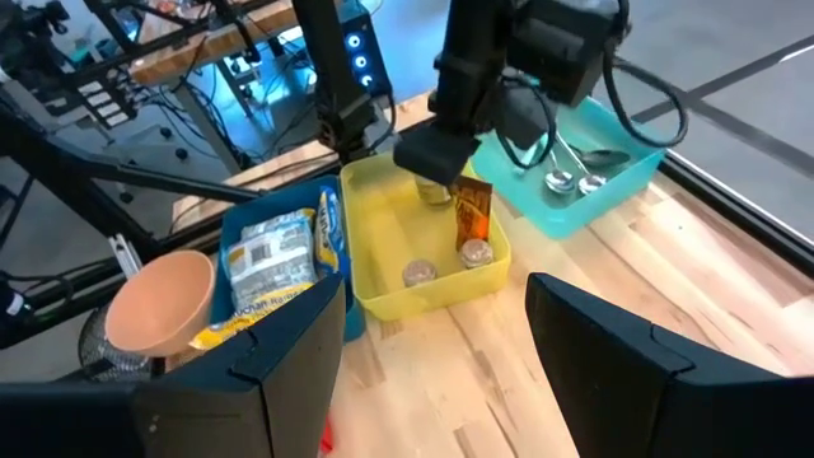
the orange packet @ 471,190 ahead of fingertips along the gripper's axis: 37 cm
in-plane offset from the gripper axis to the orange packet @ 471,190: 7 cm right / 8 cm down
